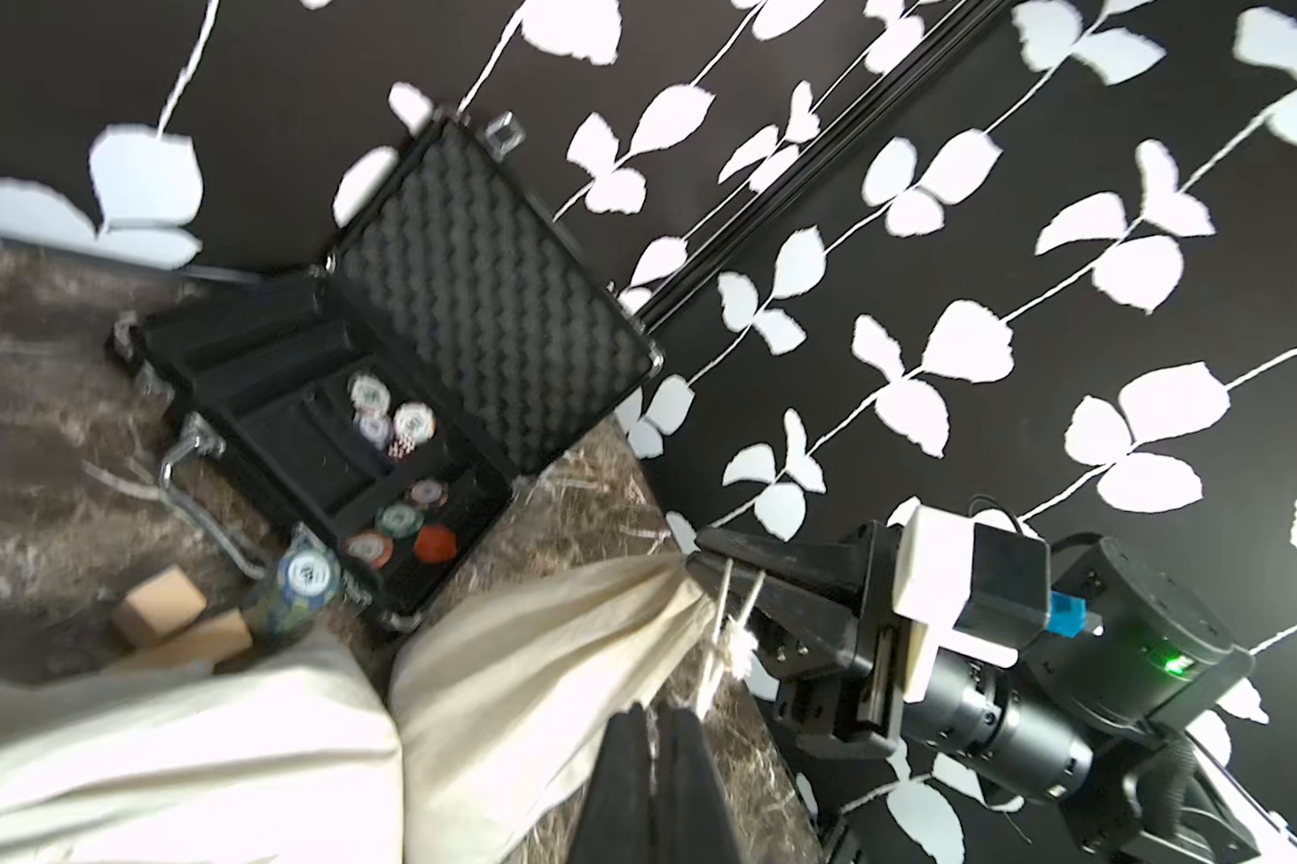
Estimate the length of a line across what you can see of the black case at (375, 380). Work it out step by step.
Actual size ~ 32.7 cm
Edges: (246, 495), (554, 223)
Size in the image = sqrt((554 - 246)**2 + (495 - 223)**2) = 411 px
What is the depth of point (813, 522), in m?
0.863
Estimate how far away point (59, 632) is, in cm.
33.9
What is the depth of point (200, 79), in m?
0.439
